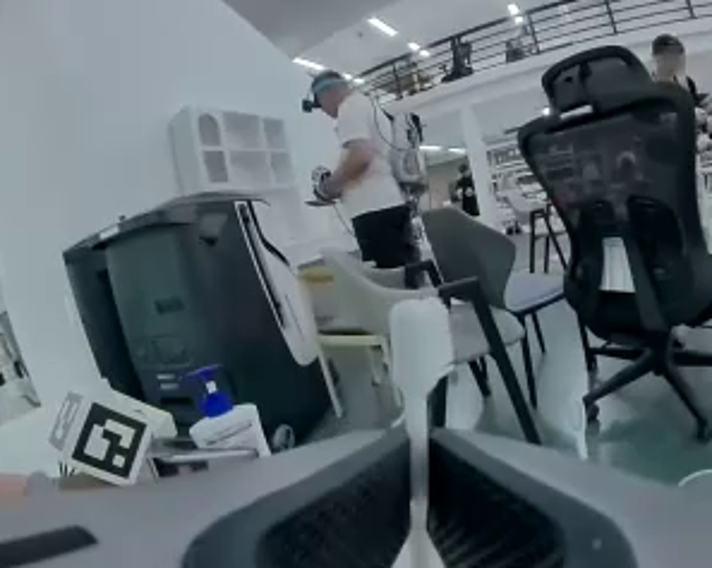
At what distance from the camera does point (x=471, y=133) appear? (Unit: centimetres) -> 534.7 centimetres
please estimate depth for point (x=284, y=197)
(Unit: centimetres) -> 314.1 centimetres
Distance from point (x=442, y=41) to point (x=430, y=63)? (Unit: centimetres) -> 44.3 centimetres
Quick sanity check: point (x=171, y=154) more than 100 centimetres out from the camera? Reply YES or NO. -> YES
